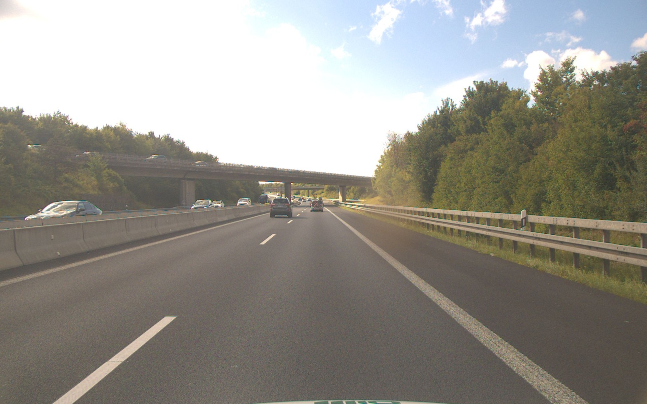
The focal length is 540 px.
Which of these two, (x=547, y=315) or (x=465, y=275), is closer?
(x=547, y=315)

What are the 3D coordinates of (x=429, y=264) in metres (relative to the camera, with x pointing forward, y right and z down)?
(13.74, 2.54, 1.57)

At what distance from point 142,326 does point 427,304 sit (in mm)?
4171

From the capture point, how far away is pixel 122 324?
6.91 metres

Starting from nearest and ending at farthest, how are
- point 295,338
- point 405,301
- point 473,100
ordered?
point 295,338, point 405,301, point 473,100

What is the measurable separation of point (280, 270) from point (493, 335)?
6.69m

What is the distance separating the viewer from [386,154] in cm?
7260

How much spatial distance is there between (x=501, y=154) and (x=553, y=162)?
515cm

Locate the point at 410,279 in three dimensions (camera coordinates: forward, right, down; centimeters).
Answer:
(1073, 162, 152)

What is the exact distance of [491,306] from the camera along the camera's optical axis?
26.8 ft

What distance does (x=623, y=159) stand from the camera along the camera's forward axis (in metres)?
17.2

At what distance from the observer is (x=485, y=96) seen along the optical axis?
39.9 metres

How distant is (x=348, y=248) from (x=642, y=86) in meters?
10.4

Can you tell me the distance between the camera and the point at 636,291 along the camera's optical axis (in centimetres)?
921

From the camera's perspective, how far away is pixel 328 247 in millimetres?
18278

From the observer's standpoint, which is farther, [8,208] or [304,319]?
[8,208]

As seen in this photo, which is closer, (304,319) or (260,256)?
(304,319)

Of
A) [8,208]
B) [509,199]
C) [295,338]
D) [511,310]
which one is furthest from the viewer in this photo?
[8,208]

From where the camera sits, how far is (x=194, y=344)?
5841mm

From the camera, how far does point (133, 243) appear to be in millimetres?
18507

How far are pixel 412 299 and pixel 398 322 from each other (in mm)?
1786

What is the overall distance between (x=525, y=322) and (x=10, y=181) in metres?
57.7

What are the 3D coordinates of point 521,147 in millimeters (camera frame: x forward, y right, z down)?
(26404, 9339, -2350)
